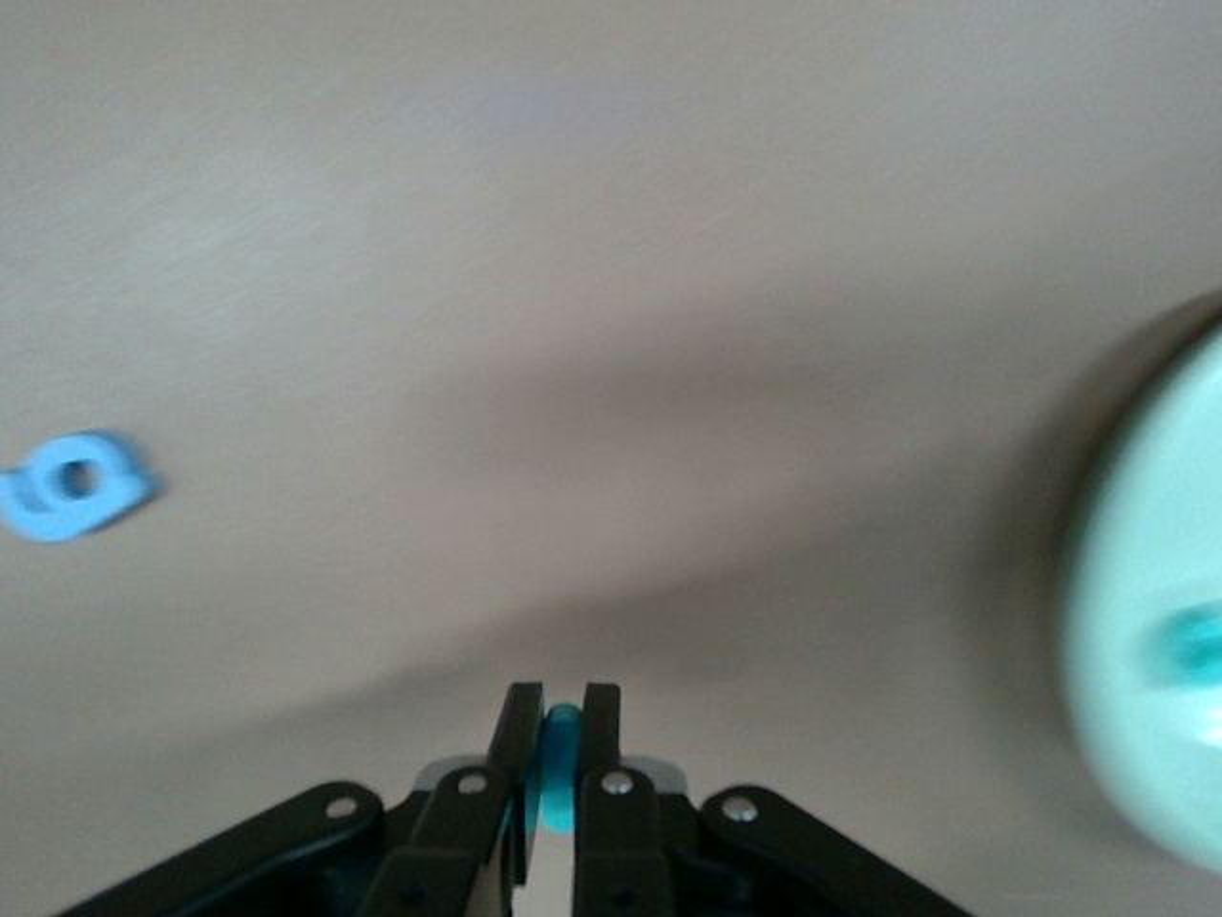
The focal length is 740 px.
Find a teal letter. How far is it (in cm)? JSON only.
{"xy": [560, 765], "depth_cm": 15.0}
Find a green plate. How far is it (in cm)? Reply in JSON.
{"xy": [1127, 633], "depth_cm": 22.5}
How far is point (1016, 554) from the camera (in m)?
0.226
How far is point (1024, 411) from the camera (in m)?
0.217
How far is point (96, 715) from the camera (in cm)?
21.2
